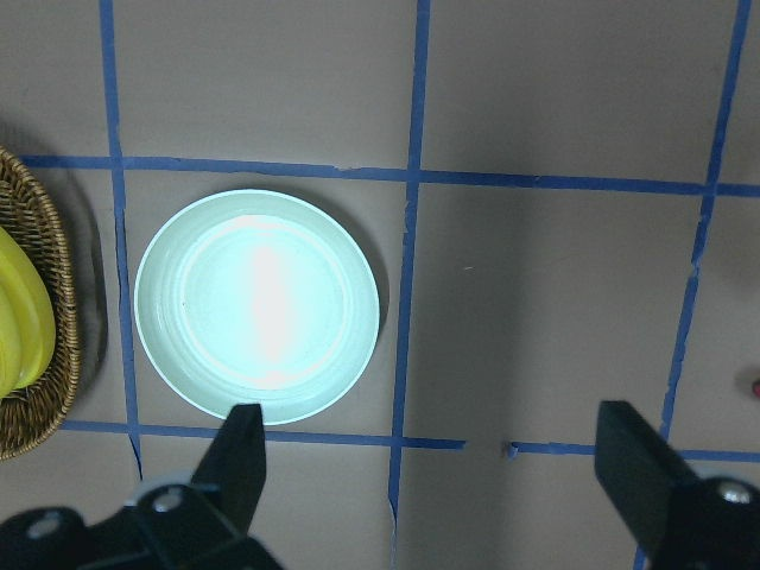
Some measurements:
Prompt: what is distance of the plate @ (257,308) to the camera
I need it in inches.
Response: From the lens, the plate is about 18.3 inches away.

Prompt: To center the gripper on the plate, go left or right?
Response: Relative to my fingers, the plate is on my left.

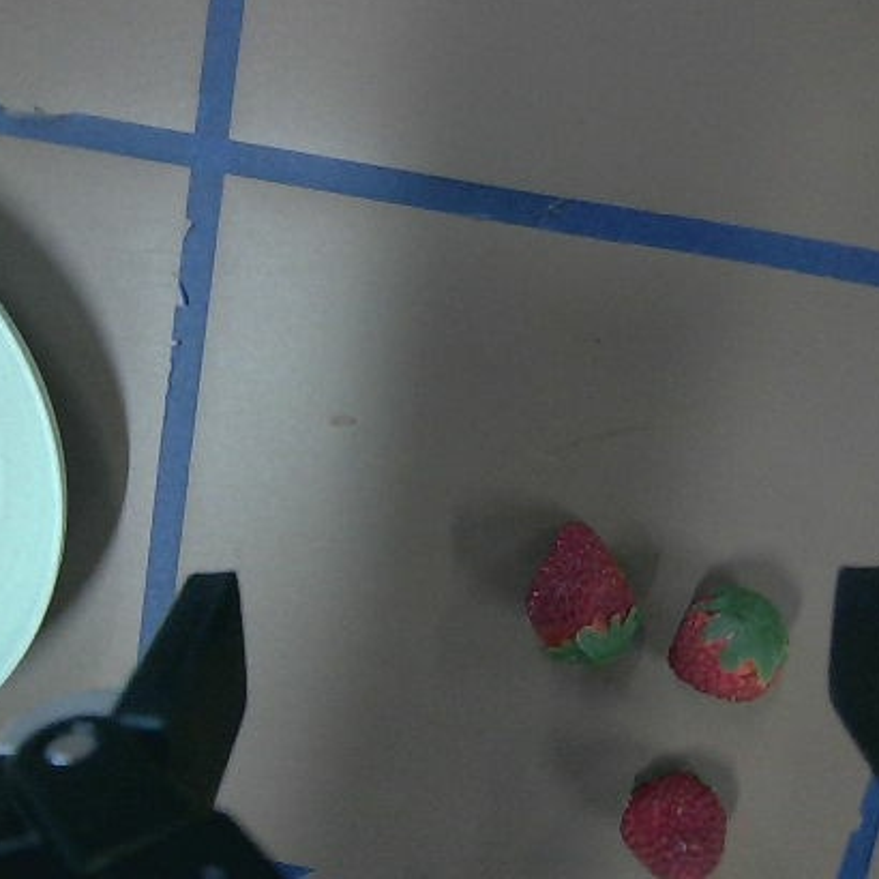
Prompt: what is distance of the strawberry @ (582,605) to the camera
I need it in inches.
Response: From the lens, the strawberry @ (582,605) is about 11.0 inches away.

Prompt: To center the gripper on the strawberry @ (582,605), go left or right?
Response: Relative to my fingers, the strawberry @ (582,605) is on my right.

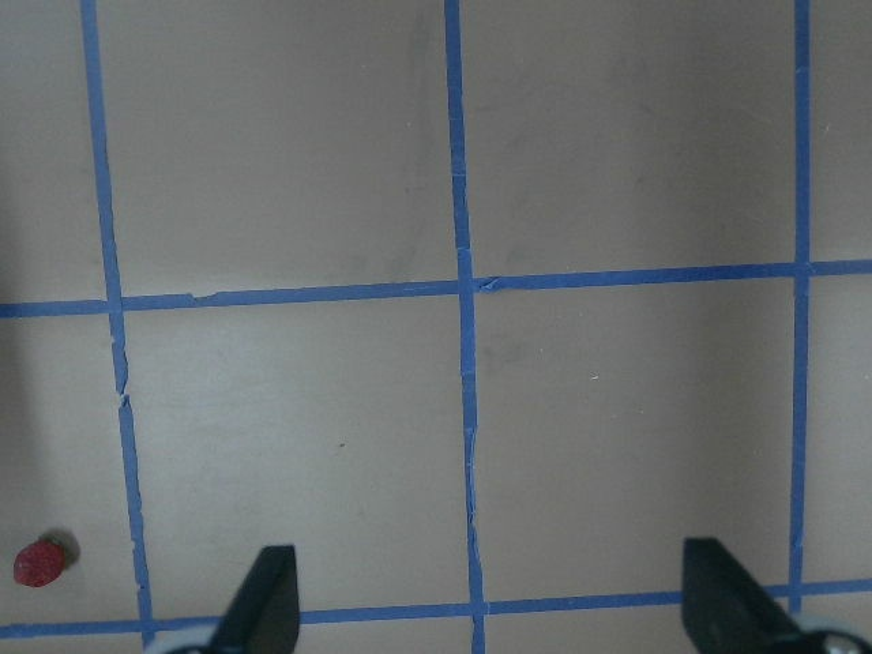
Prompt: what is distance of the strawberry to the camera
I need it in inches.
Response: From the lens, the strawberry is about 17.3 inches away.

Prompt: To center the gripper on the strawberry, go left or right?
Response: Relative to my fingers, the strawberry is on my left.

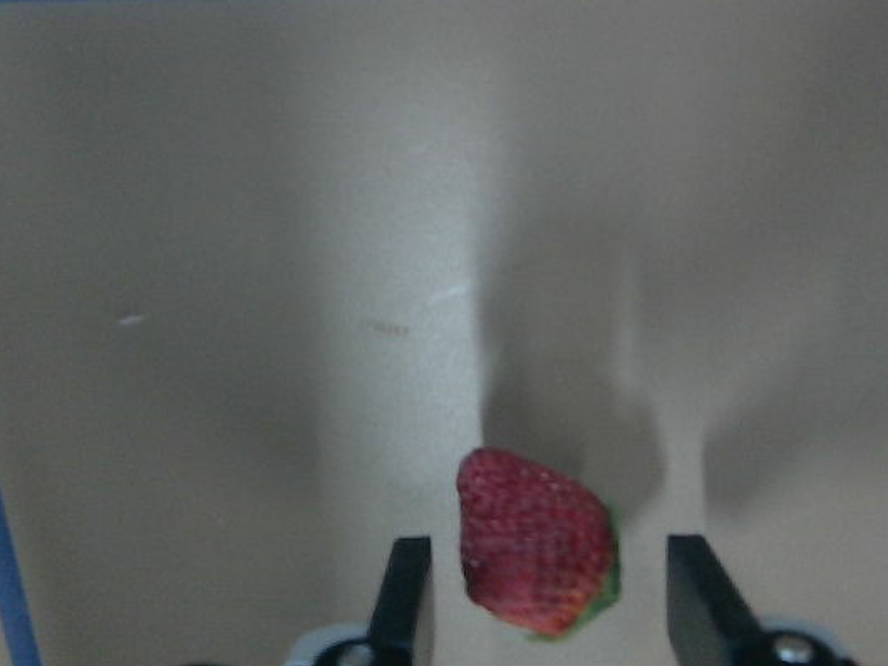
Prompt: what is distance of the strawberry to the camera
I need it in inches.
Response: From the lens, the strawberry is about 5.8 inches away.

